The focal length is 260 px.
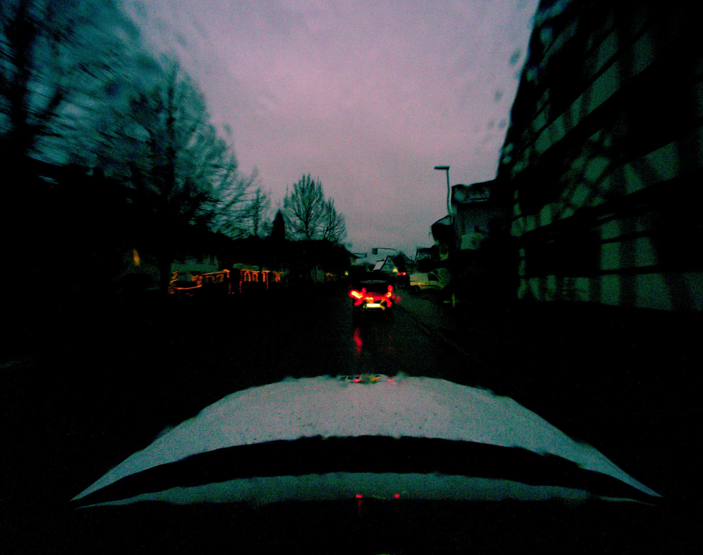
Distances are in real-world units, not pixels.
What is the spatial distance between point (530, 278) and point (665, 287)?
470 centimetres

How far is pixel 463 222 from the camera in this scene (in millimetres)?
19763

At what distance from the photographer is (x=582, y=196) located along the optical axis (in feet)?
22.1

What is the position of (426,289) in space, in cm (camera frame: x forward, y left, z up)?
(2471, -658, -122)

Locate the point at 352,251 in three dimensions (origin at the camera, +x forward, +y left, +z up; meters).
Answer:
(50.52, 0.73, 4.66)

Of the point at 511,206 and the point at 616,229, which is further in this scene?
the point at 511,206

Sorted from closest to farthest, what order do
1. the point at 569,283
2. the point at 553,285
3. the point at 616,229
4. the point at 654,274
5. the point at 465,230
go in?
the point at 654,274 → the point at 616,229 → the point at 569,283 → the point at 553,285 → the point at 465,230

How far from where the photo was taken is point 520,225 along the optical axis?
999 cm

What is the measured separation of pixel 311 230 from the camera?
23883 mm

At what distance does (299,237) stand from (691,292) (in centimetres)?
2425

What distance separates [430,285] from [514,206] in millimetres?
14688

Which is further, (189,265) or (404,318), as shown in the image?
(189,265)

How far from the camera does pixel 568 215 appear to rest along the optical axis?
7.27m

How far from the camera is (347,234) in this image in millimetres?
27390

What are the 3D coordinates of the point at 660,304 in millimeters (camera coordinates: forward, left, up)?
(4912, -5685, -529)

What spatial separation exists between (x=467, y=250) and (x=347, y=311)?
12.5 meters

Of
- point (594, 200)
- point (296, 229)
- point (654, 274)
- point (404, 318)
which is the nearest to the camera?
point (654, 274)

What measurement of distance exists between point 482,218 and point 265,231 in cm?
1524

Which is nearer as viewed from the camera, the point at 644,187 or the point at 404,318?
the point at 644,187

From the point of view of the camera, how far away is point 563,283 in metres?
7.61

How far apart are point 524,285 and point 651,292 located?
16.1ft

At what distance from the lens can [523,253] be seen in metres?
10.0

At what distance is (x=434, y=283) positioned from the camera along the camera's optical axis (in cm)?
2458
